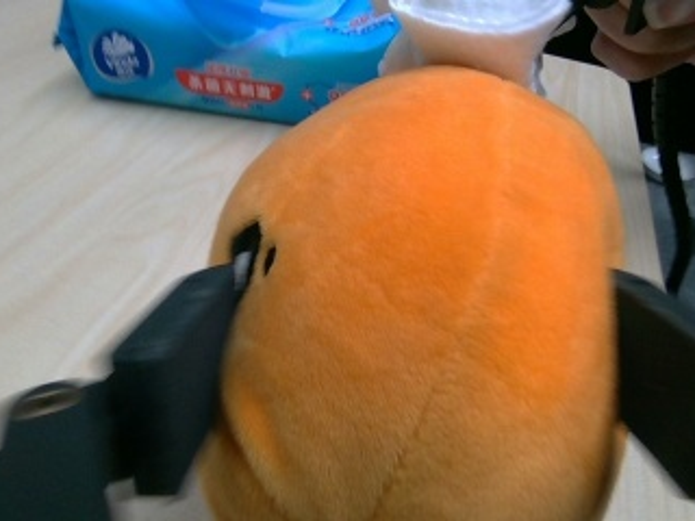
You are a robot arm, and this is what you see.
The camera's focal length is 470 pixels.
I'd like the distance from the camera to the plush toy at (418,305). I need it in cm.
Around 7.0 centimetres.
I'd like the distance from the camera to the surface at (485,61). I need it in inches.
Somewhere near 4.4 inches.
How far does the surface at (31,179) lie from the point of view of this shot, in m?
Somewhere near 0.238 metres.
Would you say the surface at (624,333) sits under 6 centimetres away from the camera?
no
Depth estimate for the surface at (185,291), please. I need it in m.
About 0.080 metres from the camera.
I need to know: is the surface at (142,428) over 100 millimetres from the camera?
no
